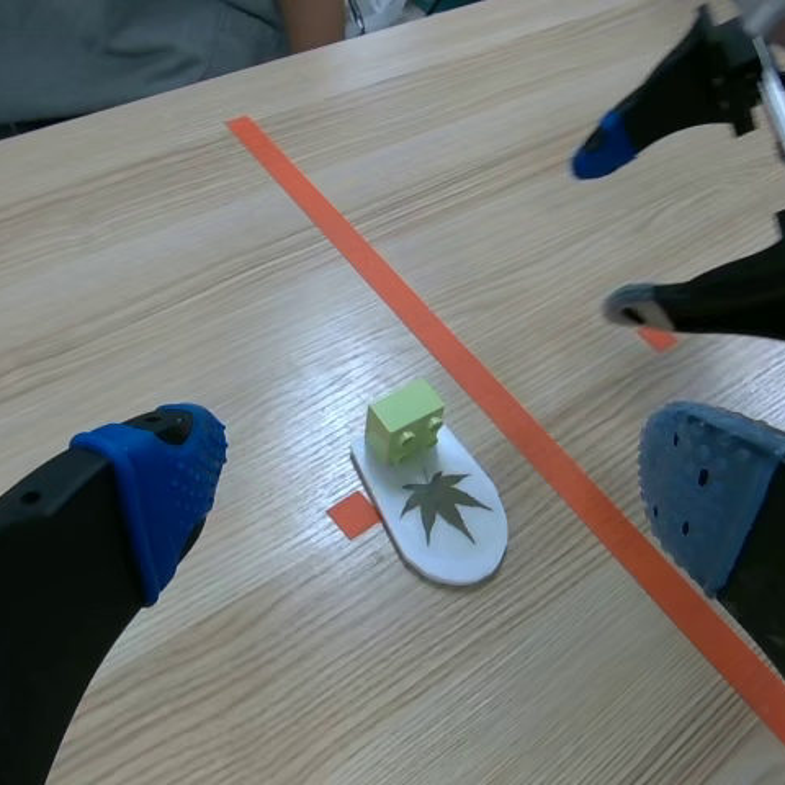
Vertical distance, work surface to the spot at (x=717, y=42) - 141 mm
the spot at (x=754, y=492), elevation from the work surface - 208 mm
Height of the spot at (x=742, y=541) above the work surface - 202 mm
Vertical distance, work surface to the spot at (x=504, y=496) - 0 mm
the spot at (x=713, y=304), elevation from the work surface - 100 mm
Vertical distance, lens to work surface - 288 mm
